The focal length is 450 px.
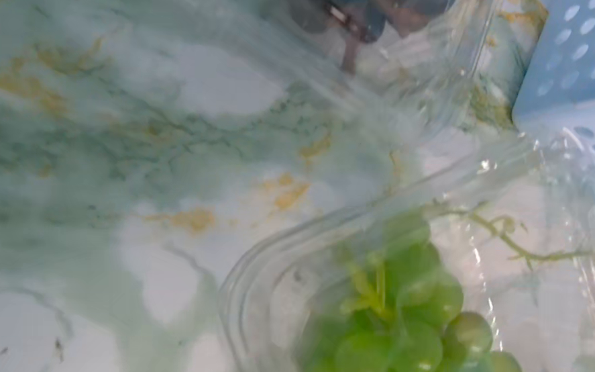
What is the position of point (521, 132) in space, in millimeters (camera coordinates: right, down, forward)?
(118, -27, 218)

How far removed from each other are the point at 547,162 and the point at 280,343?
0.535 ft

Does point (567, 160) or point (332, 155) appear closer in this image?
point (332, 155)

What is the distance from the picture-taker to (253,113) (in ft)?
0.569

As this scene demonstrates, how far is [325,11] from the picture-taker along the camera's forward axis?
0.159m

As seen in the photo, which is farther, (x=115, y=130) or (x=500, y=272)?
(x=500, y=272)

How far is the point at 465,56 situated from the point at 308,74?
82mm

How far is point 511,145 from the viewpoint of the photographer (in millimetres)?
215

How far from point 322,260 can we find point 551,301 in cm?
13.7

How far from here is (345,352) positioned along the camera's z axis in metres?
0.166

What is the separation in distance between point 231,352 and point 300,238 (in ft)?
0.143

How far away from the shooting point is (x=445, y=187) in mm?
201

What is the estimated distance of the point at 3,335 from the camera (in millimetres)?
149

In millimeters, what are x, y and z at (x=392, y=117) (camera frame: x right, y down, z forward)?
(43, -28, 193)

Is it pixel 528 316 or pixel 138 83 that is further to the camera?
pixel 528 316

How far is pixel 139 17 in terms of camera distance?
0.163m

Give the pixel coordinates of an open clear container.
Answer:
(245,288)

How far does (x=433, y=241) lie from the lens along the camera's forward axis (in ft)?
0.637
